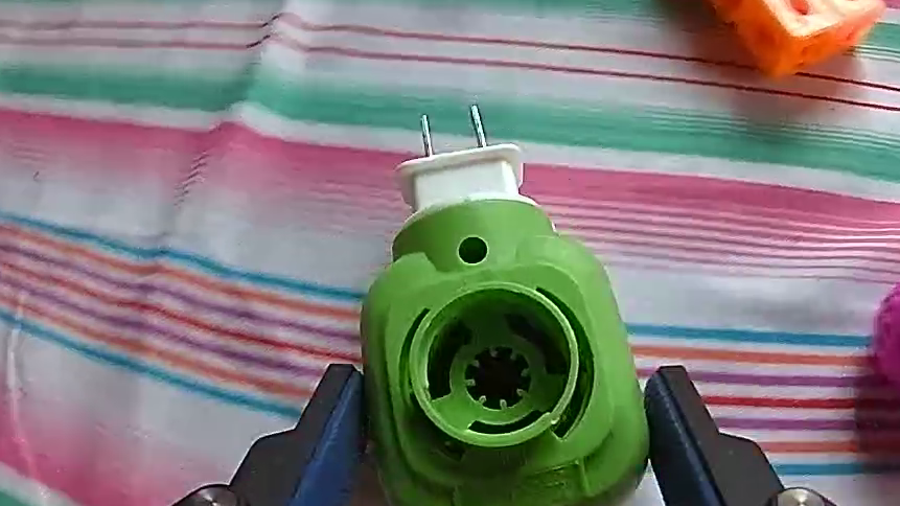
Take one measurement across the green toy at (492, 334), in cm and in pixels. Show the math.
Actual size ≈ 4.4 cm
Edge pixels: (364, 362), (617, 307)
Size in pixels = √((617 - 364)² + (362 - 307)²) = 259 px
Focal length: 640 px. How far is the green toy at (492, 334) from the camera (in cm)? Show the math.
Distance from the camera = focal length · actual size / size in pixels = 640 · 4.4 / 259 = 10.9 cm
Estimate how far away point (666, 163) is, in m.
0.16
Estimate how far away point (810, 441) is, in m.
0.12
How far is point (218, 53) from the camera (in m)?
0.18
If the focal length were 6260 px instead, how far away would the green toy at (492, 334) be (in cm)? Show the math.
Distance from the camera = focal length · actual size / size in pixels = 6260 · 4.4 / 259 = 106.3 cm
